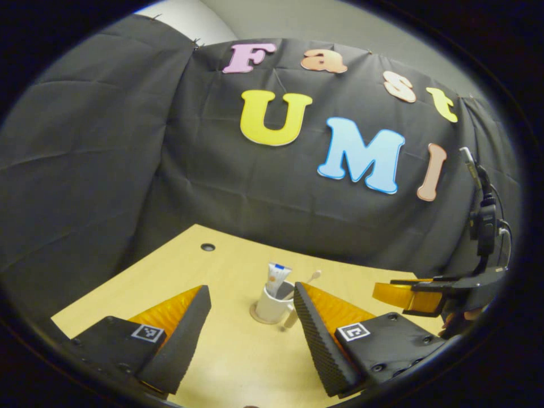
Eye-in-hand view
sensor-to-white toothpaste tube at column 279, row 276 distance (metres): 0.363
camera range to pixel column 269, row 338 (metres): 0.316
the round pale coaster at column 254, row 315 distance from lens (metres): 0.381
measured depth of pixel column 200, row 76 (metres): 0.897
